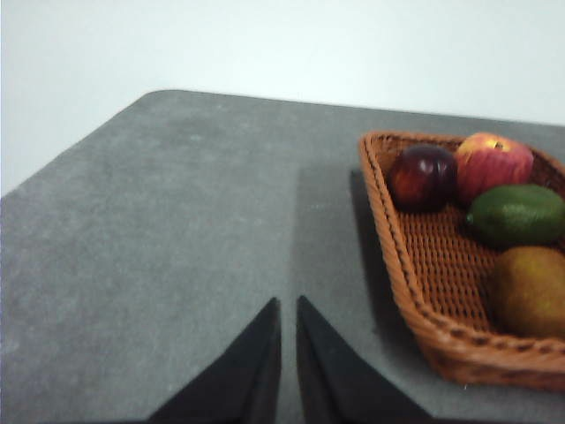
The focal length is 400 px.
| camera range to the spot at pixel (48, 329) (cm) | 25 |
| sensor-to-spot at pixel (131, 87) distance (cm) | 71 |
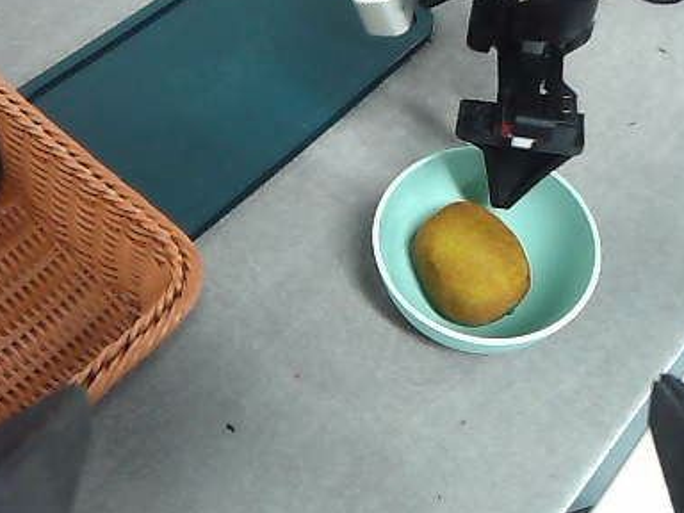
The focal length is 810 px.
| camera range to the spot at pixel (638, 442) (cm) | 43 |
| sensor-to-spot at pixel (54, 16) distance (cm) | 57 |
